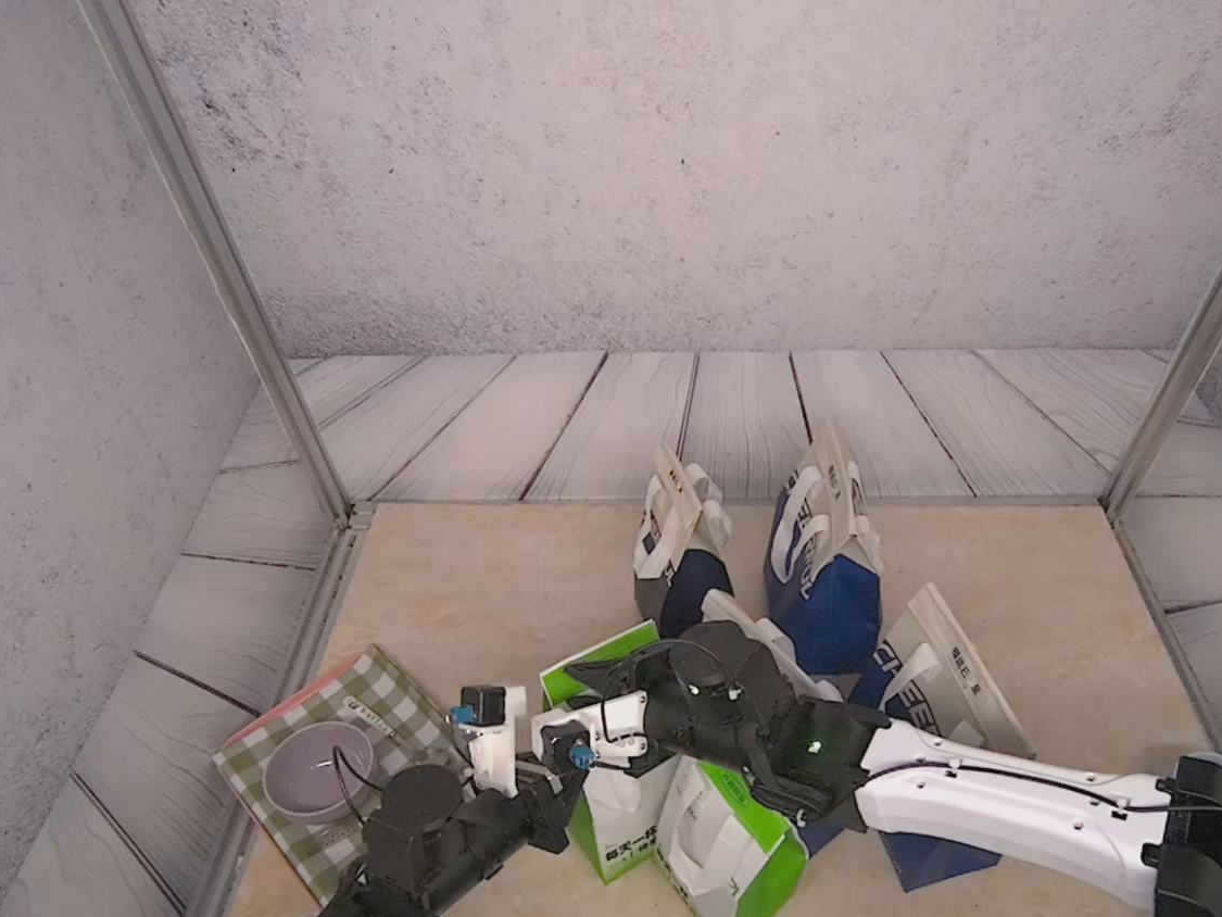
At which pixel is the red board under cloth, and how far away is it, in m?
(365, 653), 1.053 m
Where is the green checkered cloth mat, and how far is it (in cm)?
(364, 692), 102.3 cm
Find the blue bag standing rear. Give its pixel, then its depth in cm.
(824, 594), 94.7 cm
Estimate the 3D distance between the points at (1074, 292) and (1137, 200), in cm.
12.2
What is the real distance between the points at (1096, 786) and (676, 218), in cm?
74.7
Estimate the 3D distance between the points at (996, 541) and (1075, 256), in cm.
40.1
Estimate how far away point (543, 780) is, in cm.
67.1
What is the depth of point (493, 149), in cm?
88.7
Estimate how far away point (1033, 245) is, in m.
0.969
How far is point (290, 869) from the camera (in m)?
0.872
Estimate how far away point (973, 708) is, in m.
0.733
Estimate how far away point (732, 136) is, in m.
0.881
